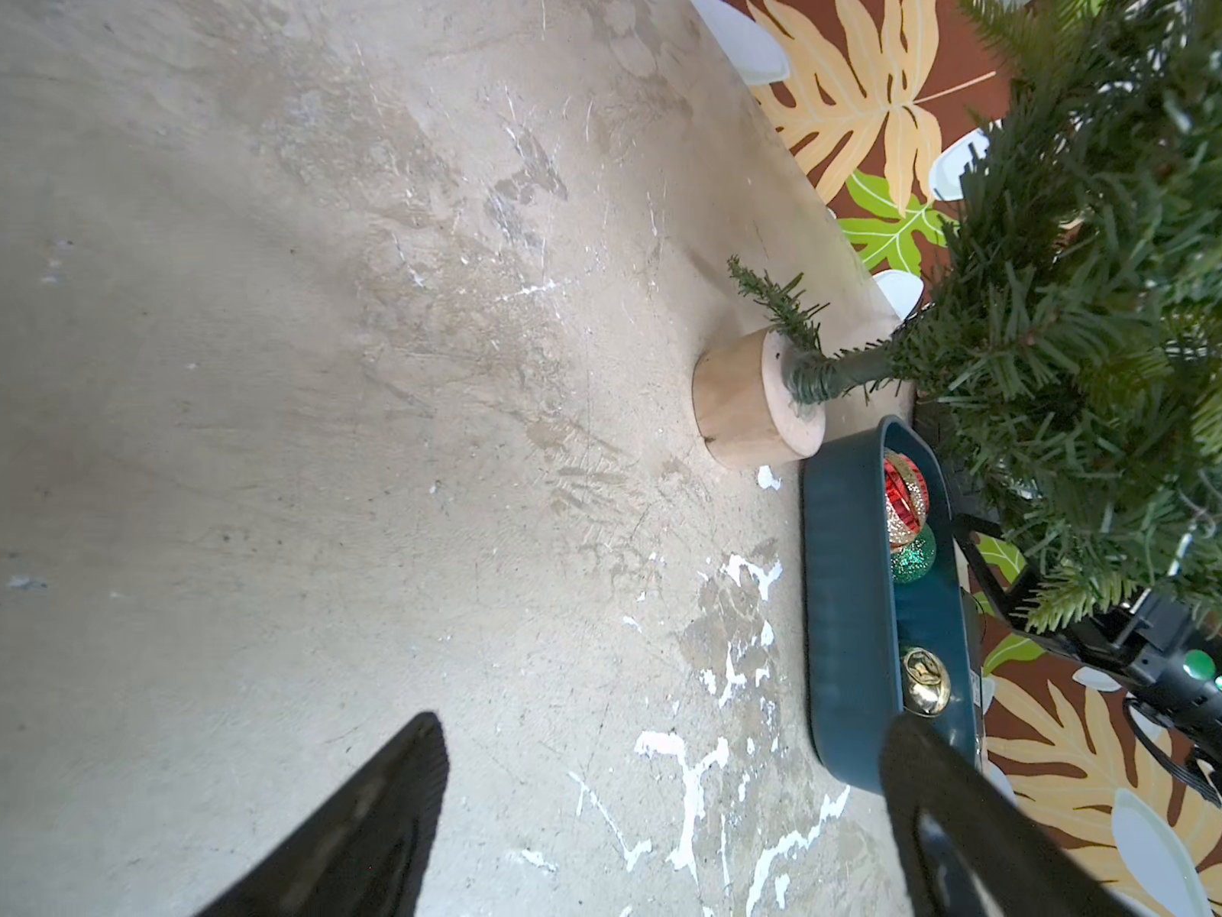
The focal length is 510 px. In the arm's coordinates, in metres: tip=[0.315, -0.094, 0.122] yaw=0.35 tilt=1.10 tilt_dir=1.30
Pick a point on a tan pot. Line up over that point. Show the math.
Tan pot: at (754, 405)
Going straight down, the gripper lands at: (408, 703)
Gap right in the image ~ 0.144 m
Gap up in the image ~ 0.132 m
Image right, in the arm's axes = (cos(yaw), sin(yaw)) = (cos(0.35), sin(0.35)) = (0.939, 0.343)
Image up, in the arm's axes = (-sin(yaw), cos(yaw)) = (-0.343, 0.939)
Move = gap right * image right + gap up * image up = 0.144 * (0.939, 0.343) + 0.132 * (-0.343, 0.939) = (0.090, 0.173) m
Goal = tip + move = (0.315, -0.094) + (0.090, 0.173) = (0.405, 0.079) m
Length of the move = sqrt(0.090**2 + 0.173**2) = 0.195 m
Already lined up (within 0.02 m)? 0.195 >= 0.02, so no
